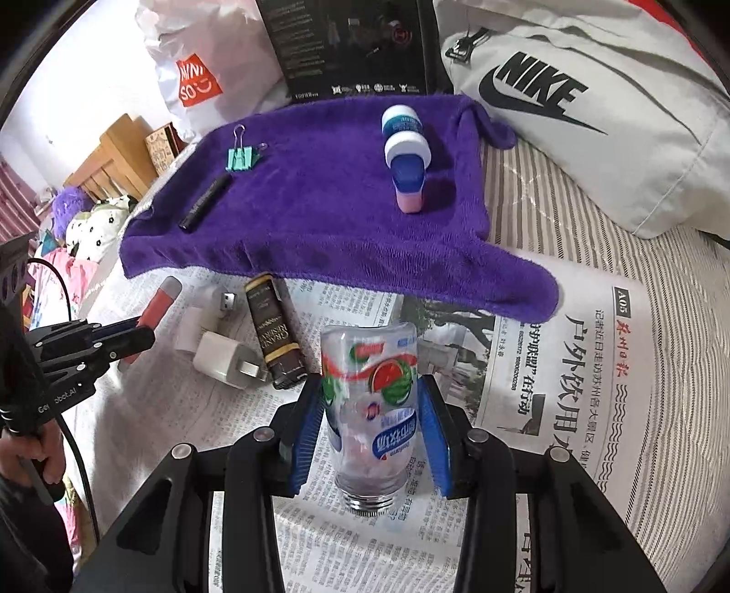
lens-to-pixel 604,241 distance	0.159 metres
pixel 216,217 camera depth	0.232 metres
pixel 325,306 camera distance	0.173 metres
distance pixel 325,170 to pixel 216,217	0.116 metres
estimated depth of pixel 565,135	0.157 metres
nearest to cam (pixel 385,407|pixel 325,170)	Pixel 385,407
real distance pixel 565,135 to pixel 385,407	0.247 metres
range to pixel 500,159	0.213 metres
